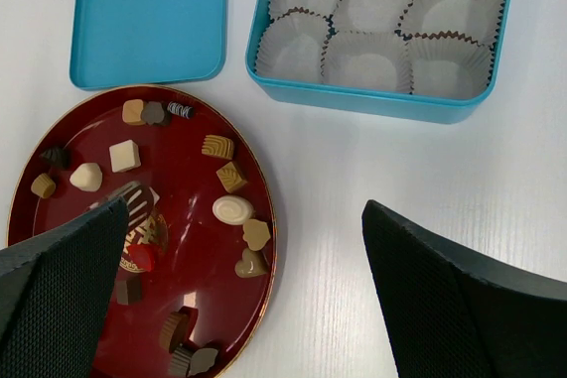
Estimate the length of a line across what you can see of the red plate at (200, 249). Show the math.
Actual span ~ 29.6 cm
Edge pixels: (80, 104), (222, 371)
Apparent span = sqrt((222 - 80)**2 + (371 - 104)**2) = 302 px
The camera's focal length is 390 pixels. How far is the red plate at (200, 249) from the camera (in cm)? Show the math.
Depth = focal length * actual span / apparent span = 390 * 29.6 / 302 = 38.2 cm
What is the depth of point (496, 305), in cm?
6.9
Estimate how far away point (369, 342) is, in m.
0.32
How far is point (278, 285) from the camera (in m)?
0.34
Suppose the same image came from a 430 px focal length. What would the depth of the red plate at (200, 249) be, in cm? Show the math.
Depth = focal length * actual span / apparent span = 430 * 29.6 / 302 = 42.1 cm
